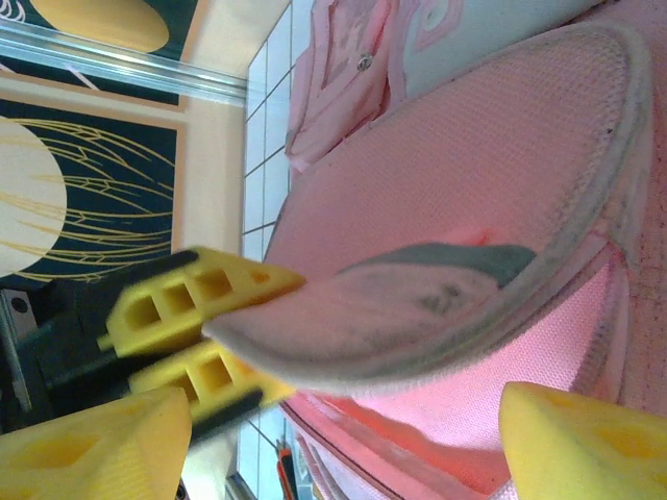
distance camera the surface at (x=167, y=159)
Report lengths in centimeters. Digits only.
73.3

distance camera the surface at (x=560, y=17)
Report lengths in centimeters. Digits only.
13.1

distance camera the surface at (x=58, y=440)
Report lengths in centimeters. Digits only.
7.1

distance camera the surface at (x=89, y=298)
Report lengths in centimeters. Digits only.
13.1

